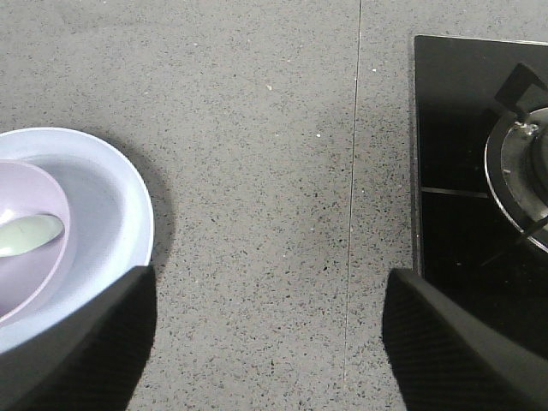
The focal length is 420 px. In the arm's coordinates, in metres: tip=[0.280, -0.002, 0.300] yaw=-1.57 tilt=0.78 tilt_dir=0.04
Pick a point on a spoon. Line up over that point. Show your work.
Spoon: at (23, 235)
Spot straight below the gripper: (277, 347)
Gap right in the picture ≈ -0.201 m
Gap up in the picture ≈ 0.080 m
Picture right, in the arm's axes = (cos(yaw), sin(yaw)) = (cos(-1.57), sin(-1.57)) = (0.001, -1.000)
Picture up, in the arm's axes = (-sin(yaw), cos(yaw)) = (1.000, 0.001)
Move = gap right × picture right + gap up × picture up = -0.201 × (0.001, -1.000) + 0.080 × (1.000, 0.001) = (0.080, 0.201) m
Goal = tip + move = (0.280, -0.002) + (0.080, 0.201) = (0.360, 0.199) m
Distance to move = √(0.080² + 0.201²) = 0.216 m
Lined up before the move (within 0.02 m)? 0.216 ≥ 0.02, so no
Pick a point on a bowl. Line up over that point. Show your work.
Bowl: at (31, 274)
Spot straight below the gripper: (277, 347)
Gap right in the picture ≈ -0.202 m
Gap up in the picture ≈ 0.054 m
Picture right, in the arm's axes = (cos(yaw), sin(yaw)) = (cos(-1.57), sin(-1.57)) = (0.001, -1.000)
Picture up, in the arm's axes = (-sin(yaw), cos(yaw)) = (1.000, 0.001)
Move = gap right × picture right + gap up × picture up = -0.202 × (0.001, -1.000) + 0.054 × (1.000, 0.001) = (0.054, 0.202) m
Goal = tip + move = (0.280, -0.002) + (0.054, 0.202) = (0.334, 0.200) m
Distance to move = √(0.054² + 0.202²) = 0.209 m
Lined up before the move (within 0.02 m)? 0.209 ≥ 0.02, so no
